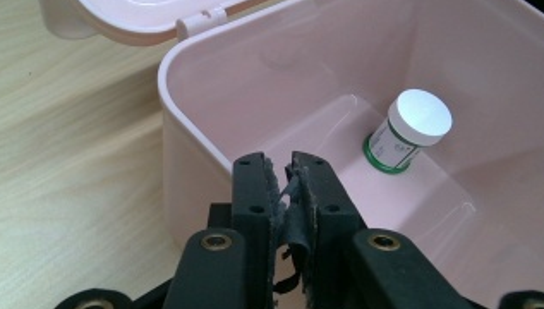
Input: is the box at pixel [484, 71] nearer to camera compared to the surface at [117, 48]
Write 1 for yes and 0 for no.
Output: 1
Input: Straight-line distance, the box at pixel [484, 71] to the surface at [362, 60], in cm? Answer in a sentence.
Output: The direct distance between the box at pixel [484, 71] and the surface at [362, 60] works out to 8.0 cm.
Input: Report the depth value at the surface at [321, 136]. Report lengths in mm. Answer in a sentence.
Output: Along the camera's viewing axis, the surface at [321, 136] is 301 mm out.
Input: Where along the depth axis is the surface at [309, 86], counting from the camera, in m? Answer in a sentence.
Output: The surface at [309, 86] appears at a camera distance of 0.258 m.
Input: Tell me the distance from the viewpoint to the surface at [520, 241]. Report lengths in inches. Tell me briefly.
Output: The surface at [520, 241] sits 10.8 in from the camera.
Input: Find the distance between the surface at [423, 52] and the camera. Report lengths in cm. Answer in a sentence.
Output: Along the camera's viewing axis, the surface at [423, 52] is 27.7 cm out.
